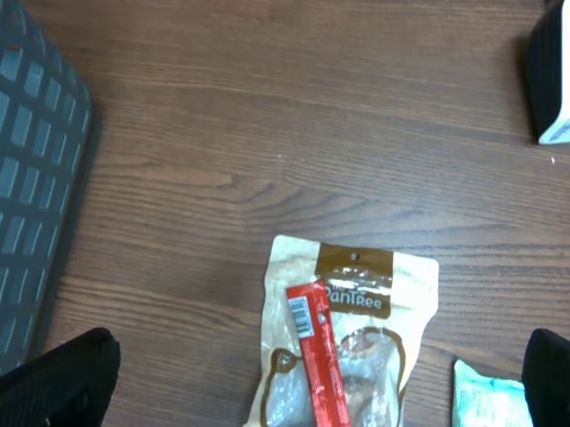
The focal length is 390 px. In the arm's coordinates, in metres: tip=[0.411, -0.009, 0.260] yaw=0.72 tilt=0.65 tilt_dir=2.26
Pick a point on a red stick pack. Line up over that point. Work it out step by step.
Red stick pack: at (308, 304)
Going straight down, the gripper lands at: (306, 309)
Error right in the picture ≈ 0.001 m
Error up in the picture ≈ 0.004 m
Picture right, in the arm's axes = (cos(yaw), sin(yaw)) = (cos(0.72), sin(0.72)) = (0.752, 0.659)
Picture up, in the arm's axes = (-sin(yaw), cos(yaw)) = (-0.659, 0.752)
Move = error right × picture right + error up × picture up = 0.001 × (0.752, 0.659) + 0.004 × (-0.659, 0.752) = (-0.002, 0.004) m
Goal = tip + move = (0.411, -0.009) + (-0.002, 0.004) = (0.409, -0.005) m
Length of the move = √((-0.002)² + 0.004²) = 0.004 m
Lined up already (within 0.02 m)? 0.004 < 0.02, so yes
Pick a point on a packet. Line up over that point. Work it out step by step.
Packet: at (381, 282)
Going straight down, the gripper lands at: (306, 309)
Error right in the picture ≈ 0.066 m
Error up in the picture ≈ 0.023 m
Picture right, in the arm's axes = (cos(yaw), sin(yaw)) = (cos(0.72), sin(0.72)) = (0.752, 0.659)
Picture up, in the arm's axes = (-sin(yaw), cos(yaw)) = (-0.659, 0.752)
Move = error right × picture right + error up × picture up = 0.066 × (0.752, 0.659) + 0.023 × (-0.659, 0.752) = (0.034, 0.061) m
Goal = tip + move = (0.411, -0.009) + (0.034, 0.061) = (0.445, 0.052) m
Length of the move = √(0.034² + 0.061²) = 0.070 m
Lined up already (within 0.02 m)? 0.070 ≥ 0.02, so no
